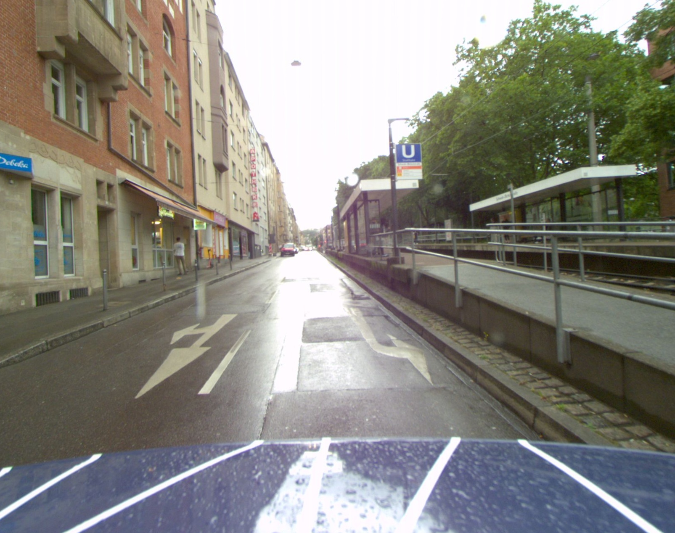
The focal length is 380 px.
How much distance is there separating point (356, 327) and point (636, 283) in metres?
10.1

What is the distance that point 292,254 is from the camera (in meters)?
52.6

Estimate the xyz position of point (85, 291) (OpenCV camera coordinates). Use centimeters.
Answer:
(-738, 73, 1102)

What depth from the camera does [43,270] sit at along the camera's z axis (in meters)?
9.84

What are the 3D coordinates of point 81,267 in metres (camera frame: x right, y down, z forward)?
(-7.50, 0.02, 11.00)

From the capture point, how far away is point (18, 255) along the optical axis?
8565mm

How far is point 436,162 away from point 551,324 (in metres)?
30.9

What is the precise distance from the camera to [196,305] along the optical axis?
10.9 metres

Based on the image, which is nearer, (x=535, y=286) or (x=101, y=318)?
(x=535, y=286)

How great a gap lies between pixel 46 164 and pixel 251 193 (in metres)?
33.6

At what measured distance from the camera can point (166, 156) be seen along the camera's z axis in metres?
17.9

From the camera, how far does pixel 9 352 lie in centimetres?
572

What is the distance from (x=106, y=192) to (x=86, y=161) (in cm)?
154

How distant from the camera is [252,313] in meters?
9.46

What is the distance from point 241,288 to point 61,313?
691cm

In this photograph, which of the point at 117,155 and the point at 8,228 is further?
the point at 117,155

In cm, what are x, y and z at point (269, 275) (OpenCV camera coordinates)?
(-360, 47, 2017)

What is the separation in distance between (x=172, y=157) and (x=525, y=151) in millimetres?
26604

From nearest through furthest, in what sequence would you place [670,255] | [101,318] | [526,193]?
[101,318], [670,255], [526,193]

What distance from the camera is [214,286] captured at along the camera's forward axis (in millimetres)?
15642

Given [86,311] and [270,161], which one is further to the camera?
[270,161]

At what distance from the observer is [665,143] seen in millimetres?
17180

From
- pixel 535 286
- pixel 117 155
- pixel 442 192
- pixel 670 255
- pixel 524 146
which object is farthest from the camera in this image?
pixel 442 192
